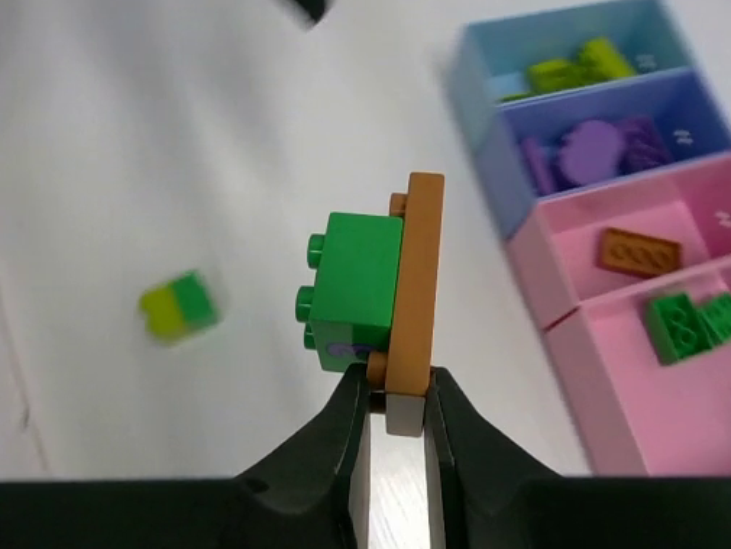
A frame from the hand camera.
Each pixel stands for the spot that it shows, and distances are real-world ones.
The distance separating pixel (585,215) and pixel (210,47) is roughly 33.2 cm.
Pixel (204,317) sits 38.1 cm from the camera.
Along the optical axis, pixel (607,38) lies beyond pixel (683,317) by 7.6 cm.
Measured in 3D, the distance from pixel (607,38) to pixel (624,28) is 1.6 cm.
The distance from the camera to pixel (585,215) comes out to 41.9 cm.
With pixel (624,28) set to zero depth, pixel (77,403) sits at -8.4 cm.
